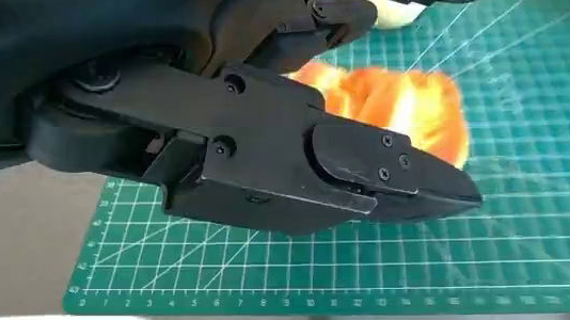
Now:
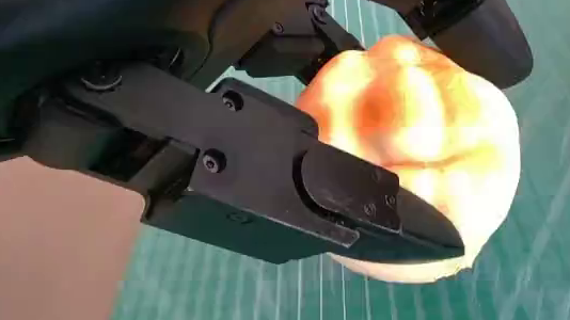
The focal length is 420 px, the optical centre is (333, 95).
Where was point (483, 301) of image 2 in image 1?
[420, 36]
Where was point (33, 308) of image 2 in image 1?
hidden
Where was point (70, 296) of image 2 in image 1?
hidden
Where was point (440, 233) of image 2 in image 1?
on the gripper
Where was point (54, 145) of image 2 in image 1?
on the gripper
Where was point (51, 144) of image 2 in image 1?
on the gripper
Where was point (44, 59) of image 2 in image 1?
on the gripper
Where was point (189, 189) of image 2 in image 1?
on the gripper
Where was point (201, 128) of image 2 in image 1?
on the gripper
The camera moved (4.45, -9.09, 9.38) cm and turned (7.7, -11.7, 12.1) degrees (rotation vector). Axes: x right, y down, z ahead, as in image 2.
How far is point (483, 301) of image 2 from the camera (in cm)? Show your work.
In image 1: (420, 36)
Lens distortion: small
Without the rotation = (420, 36) rotated by (-7.7, 11.7, -12.1) degrees = (503, 64)
Disparity in y = 64 - 301 = -237 px
Pixels from centre = 64 - 95 = -31 px
Depth = (focal length * move down - pixels from centre * move ahead) / disparity = (420 * (-9.09) - (-31) * 9.38) / (-237) = (-3817.8 - (-290.78)) / (-237) = -3527.02 / (-237) = 14.9 cm
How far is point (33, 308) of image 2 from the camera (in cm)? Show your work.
In image 1: hidden, so can't triangulate
Depth: about 21.9 cm
